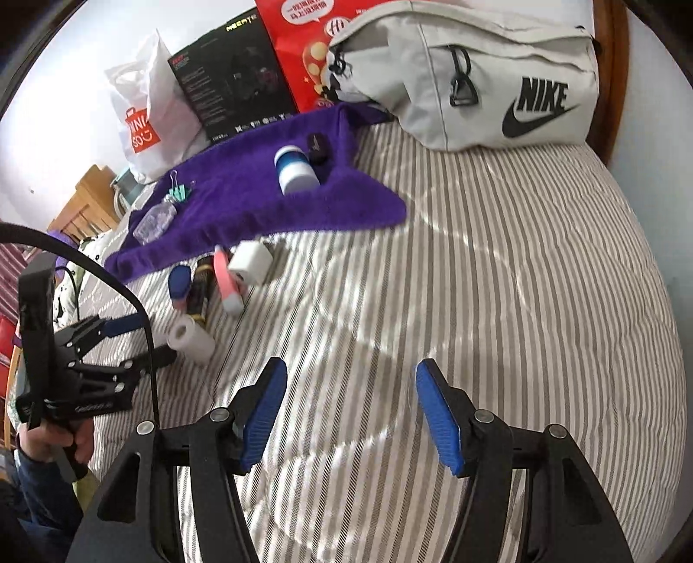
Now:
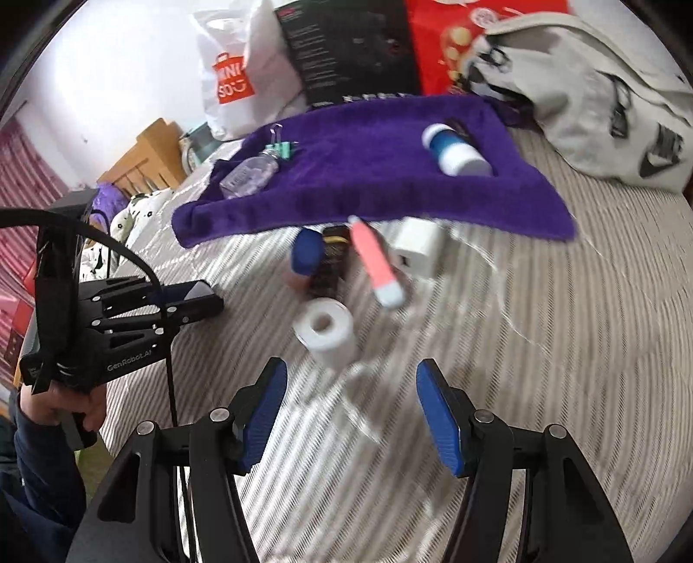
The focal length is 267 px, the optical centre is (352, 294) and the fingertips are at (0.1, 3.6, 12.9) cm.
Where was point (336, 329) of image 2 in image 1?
[186, 334]
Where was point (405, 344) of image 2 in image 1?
[242, 342]
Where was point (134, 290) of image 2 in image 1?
[93, 329]
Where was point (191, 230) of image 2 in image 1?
[118, 276]
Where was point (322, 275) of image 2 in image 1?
[192, 298]
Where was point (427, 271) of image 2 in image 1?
[259, 281]
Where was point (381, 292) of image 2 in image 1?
[225, 303]
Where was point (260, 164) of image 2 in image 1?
[163, 209]
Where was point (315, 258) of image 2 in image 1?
[183, 286]
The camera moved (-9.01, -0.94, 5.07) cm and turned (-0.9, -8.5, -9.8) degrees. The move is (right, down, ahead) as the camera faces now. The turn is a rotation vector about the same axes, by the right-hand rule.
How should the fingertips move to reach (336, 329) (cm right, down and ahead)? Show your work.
In image 1: (186, 334)
Lens distortion: too large to triangulate
Estimated depth ≈ 13.3 cm
Right of the camera = (x - centre x) * depth / focal length = (336 - 352) * 13.3 / 267 = -0.8 cm
Down from the camera = (y - centre y) * depth / focal length = (329 - 294) * 13.3 / 267 = 1.7 cm
Offset = (right, down, depth) - fingertips = (-0.8, 1.7, 13.3) - (0.1, 3.6, 12.9) = (-0.9, -1.9, 0.4) cm
Between the fingers? maybe
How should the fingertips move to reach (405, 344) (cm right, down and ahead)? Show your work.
In image 1: (242, 342)
Lens distortion: too large to triangulate
Estimated depth ≈ 15.0 cm
Right of the camera = (x - centre x) * depth / focal length = (405 - 352) * 15.0 / 267 = 3.0 cm
Down from the camera = (y - centre y) * depth / focal length = (344 - 294) * 15.0 / 267 = 2.8 cm
Offset = (right, down, depth) - fingertips = (3.0, 2.8, 15.0) - (0.1, 3.6, 12.9) = (2.9, -0.8, 2.1) cm
Between the fingers? no
